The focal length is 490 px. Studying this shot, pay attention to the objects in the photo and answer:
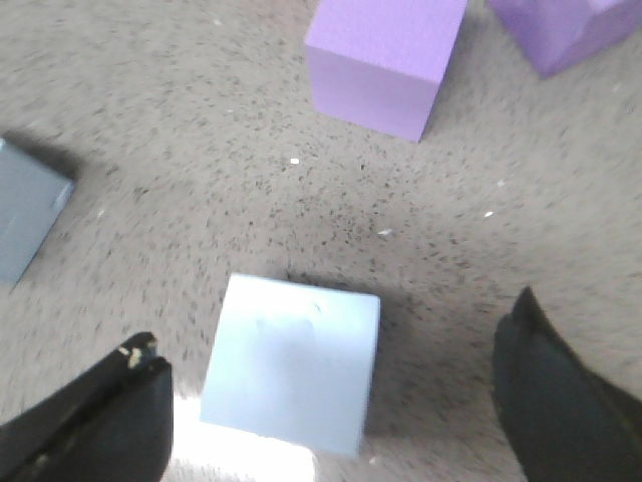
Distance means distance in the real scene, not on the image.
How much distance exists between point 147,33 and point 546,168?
0.231 metres

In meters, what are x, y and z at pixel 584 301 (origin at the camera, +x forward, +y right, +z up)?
(0.242, 0.129, -0.035)

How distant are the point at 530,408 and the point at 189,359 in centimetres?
17.9

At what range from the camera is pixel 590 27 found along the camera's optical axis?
0.734 feet

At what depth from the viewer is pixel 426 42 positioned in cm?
20.9

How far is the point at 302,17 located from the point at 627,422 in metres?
0.263

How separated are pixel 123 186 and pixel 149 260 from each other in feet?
0.142

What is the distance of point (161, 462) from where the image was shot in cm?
11.3

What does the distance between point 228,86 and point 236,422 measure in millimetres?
178

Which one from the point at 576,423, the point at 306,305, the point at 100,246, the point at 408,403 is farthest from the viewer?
the point at 100,246

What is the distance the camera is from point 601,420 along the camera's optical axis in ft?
0.246

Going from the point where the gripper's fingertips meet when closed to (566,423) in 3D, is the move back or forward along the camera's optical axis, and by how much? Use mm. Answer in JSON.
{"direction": "back", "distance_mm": 32}

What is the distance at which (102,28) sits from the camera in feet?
0.936

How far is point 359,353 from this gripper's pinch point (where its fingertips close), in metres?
0.068

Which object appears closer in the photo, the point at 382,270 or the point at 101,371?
the point at 101,371

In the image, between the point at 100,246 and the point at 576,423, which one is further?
the point at 100,246

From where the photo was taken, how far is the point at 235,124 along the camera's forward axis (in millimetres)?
269

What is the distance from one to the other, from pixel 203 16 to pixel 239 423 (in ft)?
0.730

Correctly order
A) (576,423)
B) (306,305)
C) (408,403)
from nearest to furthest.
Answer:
1. (576,423)
2. (306,305)
3. (408,403)

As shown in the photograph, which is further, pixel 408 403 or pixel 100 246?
pixel 100 246

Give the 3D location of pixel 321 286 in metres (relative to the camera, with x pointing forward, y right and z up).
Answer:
(0.247, 0.002, -0.029)

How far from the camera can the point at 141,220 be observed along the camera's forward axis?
0.258 meters

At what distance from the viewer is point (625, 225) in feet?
0.821

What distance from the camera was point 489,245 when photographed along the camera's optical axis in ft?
0.819

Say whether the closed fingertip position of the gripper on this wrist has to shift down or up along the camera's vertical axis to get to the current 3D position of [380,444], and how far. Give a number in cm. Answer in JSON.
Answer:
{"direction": "down", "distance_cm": 6.7}

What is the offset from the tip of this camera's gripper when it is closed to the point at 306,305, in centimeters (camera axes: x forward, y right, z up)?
(6.9, -0.7, 0.3)

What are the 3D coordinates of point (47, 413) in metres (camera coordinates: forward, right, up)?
(0.080, -0.044, -0.030)
